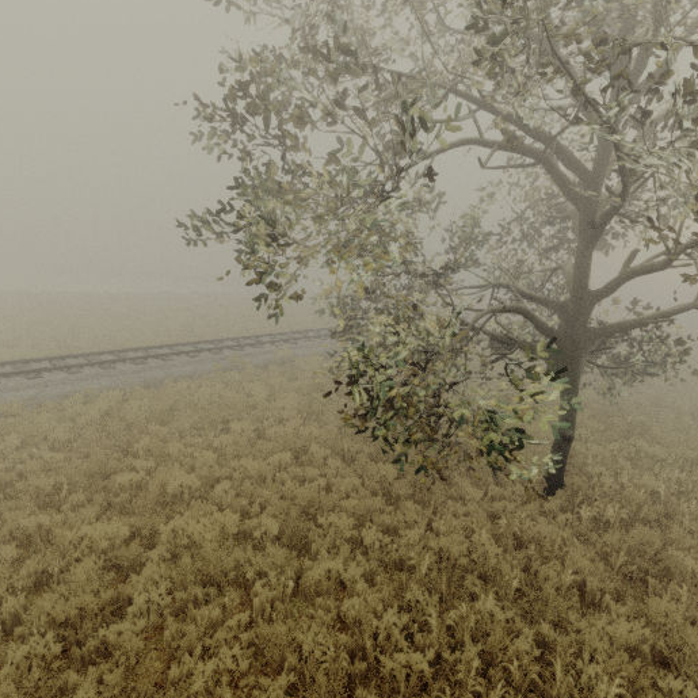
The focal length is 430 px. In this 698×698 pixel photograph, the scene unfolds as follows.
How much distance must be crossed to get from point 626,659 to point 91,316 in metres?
30.9

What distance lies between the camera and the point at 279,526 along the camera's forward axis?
792 cm

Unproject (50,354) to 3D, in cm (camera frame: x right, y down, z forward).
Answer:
(-1202, 20, 1824)

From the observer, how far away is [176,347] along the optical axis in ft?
64.3

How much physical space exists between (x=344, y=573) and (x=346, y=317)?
6.95 meters

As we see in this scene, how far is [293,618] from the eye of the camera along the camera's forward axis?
20.9 feet

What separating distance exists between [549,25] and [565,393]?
23.1 feet

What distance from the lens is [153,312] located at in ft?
104

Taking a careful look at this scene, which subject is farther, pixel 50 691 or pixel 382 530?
pixel 382 530

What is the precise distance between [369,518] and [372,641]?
286 cm

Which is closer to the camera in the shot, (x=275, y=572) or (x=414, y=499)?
(x=275, y=572)

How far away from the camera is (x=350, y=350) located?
1113 cm

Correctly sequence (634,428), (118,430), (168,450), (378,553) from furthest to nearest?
1. (634,428)
2. (118,430)
3. (168,450)
4. (378,553)

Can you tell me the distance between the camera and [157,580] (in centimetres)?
647

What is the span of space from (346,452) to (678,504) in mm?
7367

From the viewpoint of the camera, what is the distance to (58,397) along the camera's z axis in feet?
44.6

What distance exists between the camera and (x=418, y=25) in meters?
9.51

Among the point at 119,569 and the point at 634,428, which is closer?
the point at 119,569

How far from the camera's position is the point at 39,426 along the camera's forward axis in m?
10.8

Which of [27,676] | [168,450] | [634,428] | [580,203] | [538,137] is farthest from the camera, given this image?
[634,428]

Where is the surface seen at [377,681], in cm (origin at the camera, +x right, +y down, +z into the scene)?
(37, 413, 548)

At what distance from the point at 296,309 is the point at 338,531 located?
1210 inches

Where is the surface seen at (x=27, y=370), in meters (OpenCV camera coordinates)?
(-10.31, 0.68, 14.58)
